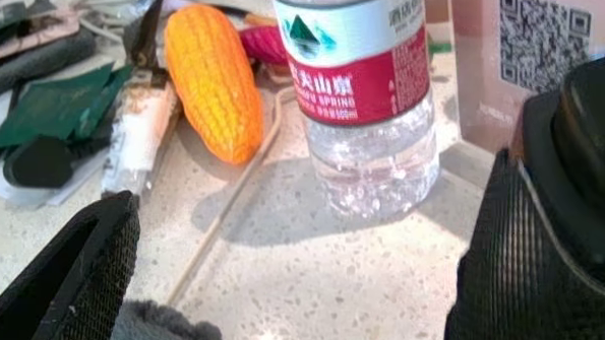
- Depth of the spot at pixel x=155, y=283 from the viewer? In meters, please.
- 0.331 meters
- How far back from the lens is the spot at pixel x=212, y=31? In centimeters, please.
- 42.3 centimeters
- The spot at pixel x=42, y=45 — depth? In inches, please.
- 21.3 inches
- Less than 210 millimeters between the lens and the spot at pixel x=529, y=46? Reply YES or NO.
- NO
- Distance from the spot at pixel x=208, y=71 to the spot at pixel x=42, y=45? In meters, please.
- 0.210 meters
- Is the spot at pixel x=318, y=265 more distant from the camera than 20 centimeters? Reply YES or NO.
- YES
